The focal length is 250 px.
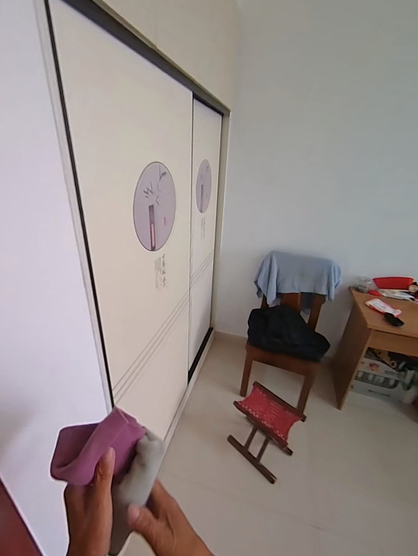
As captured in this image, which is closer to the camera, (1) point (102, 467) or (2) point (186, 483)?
(1) point (102, 467)

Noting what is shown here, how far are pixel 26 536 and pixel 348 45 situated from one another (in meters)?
2.071

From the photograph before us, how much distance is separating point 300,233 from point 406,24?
101.9 cm

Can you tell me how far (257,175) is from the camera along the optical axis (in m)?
1.759

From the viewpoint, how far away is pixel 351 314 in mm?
1792

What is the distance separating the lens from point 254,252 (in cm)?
184.6

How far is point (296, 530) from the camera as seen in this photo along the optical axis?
3.721 feet

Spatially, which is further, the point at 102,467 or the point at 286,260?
the point at 286,260

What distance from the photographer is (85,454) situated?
0.976ft

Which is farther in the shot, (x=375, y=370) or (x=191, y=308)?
(x=375, y=370)

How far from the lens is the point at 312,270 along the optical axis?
1716 millimetres

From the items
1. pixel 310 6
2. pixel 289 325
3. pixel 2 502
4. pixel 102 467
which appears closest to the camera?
pixel 102 467

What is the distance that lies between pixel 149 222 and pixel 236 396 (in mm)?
1411

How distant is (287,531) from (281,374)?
884mm

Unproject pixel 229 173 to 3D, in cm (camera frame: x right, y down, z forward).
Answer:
(14.8, -76.6, 184.0)

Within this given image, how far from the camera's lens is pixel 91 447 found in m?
0.302

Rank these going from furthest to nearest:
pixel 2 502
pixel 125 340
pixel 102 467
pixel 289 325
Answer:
pixel 289 325 → pixel 125 340 → pixel 2 502 → pixel 102 467

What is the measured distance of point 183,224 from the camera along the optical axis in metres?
1.103

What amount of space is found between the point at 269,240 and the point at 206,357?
1.017 metres

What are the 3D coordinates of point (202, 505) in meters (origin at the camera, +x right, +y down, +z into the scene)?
(-0.033, 1.179, 1.315)

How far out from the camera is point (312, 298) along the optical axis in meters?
1.828

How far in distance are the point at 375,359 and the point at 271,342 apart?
0.746 meters

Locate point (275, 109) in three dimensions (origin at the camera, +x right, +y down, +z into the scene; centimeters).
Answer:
(40.6, -103.6, 154.8)
